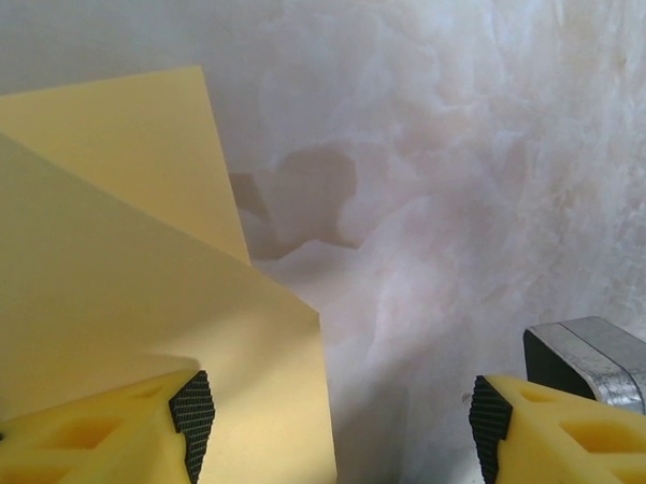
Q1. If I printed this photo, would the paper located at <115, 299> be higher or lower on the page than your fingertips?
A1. higher

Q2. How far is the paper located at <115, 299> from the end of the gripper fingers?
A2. roughly 50 mm

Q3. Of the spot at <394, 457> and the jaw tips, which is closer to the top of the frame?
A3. the jaw tips

